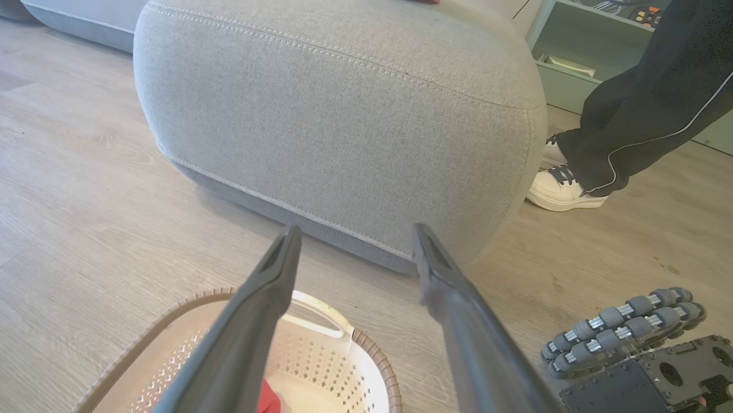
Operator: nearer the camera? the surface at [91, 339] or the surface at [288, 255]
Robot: surface at [288, 255]
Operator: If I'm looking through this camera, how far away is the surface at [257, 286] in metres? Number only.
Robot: 0.076
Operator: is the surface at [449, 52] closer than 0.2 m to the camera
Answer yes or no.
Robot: no
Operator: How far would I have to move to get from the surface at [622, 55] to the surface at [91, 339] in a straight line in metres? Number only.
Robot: 2.022
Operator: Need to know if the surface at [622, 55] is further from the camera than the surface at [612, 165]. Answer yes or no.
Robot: yes
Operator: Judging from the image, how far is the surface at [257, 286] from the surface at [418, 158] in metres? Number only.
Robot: 0.253
